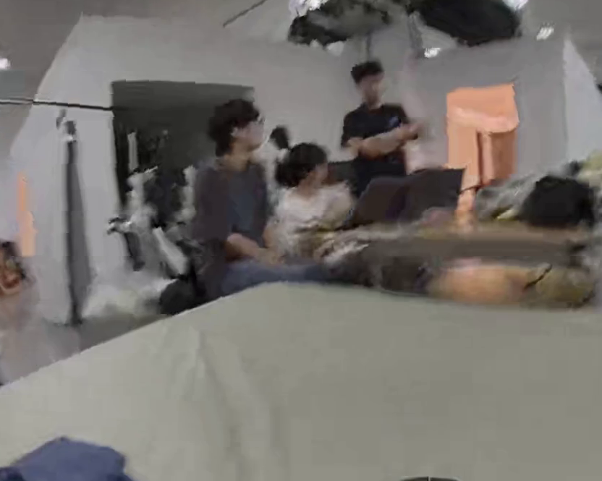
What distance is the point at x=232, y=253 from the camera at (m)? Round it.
The camera is 1.8 m from the point at x=232, y=253.
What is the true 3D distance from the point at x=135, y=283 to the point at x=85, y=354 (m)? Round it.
Around 3.0 m.
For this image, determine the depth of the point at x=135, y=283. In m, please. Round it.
About 3.8 m.
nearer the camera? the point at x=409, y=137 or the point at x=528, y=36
The point at x=409, y=137 is closer.
